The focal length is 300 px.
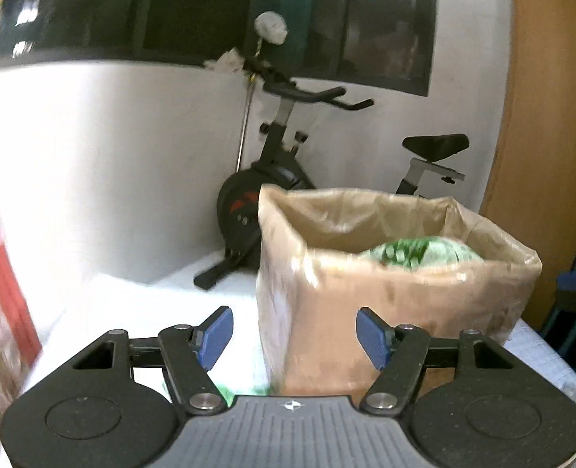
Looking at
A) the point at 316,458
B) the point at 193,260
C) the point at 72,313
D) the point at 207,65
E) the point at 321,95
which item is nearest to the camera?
the point at 316,458

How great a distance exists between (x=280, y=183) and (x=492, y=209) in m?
0.82

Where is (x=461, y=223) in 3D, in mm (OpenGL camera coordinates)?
(252, 17, -390)

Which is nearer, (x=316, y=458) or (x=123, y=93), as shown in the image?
(x=316, y=458)

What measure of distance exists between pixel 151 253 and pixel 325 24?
1457 mm

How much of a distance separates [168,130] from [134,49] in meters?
0.40

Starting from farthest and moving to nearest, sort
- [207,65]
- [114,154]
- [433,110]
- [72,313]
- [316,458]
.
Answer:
[207,65] → [433,110] → [114,154] → [72,313] → [316,458]

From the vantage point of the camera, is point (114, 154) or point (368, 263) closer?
point (368, 263)

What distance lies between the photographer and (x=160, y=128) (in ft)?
3.65

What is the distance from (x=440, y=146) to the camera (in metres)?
0.84

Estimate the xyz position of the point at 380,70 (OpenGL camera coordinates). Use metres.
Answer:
(0.424, 0.771, -1.221)

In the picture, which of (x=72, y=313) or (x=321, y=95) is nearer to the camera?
(x=72, y=313)

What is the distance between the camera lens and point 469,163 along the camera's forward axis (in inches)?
42.22

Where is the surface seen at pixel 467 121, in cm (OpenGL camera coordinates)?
(74.1, 47.5, -103.1)

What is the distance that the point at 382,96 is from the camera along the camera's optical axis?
118.0cm

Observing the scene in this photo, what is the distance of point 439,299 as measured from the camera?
22.1cm

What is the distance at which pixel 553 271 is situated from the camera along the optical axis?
21.91 inches

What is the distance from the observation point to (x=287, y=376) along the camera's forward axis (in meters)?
0.24

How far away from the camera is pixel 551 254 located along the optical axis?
21.67 inches

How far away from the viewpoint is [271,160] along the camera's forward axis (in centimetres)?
123.6

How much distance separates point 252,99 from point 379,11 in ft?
2.70

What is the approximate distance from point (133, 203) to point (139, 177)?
0.341ft

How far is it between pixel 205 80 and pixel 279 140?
1.579 feet
